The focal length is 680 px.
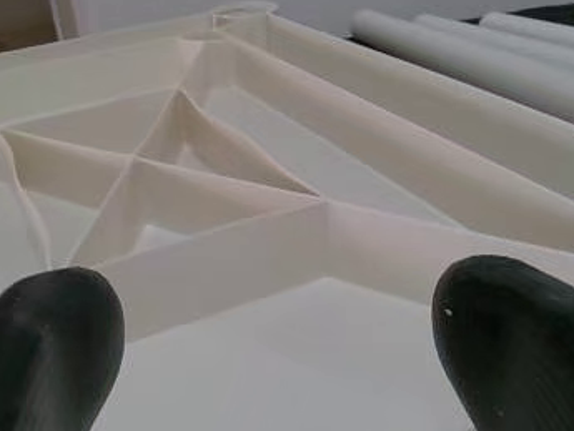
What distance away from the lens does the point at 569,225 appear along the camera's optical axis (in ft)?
0.730

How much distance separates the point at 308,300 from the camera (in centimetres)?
22.3

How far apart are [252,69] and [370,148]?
142 mm

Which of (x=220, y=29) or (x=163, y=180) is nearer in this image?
(x=163, y=180)

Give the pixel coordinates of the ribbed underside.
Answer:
(178, 178)

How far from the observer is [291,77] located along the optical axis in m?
0.387

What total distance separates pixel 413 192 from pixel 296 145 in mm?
77

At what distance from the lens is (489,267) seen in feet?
0.309

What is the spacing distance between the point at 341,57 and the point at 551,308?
0.320m

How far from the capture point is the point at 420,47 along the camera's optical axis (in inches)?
18.04

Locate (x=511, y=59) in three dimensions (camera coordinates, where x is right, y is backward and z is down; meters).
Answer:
(0.123, -0.390, -0.086)

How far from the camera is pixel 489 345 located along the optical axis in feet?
0.292

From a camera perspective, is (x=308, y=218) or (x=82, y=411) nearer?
(x=82, y=411)

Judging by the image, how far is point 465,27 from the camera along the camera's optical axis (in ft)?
1.651

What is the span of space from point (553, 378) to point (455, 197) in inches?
7.78

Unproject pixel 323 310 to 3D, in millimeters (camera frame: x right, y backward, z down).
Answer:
(11, -218, 31)

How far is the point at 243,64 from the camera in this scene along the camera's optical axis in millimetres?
436

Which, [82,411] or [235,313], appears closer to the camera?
[82,411]
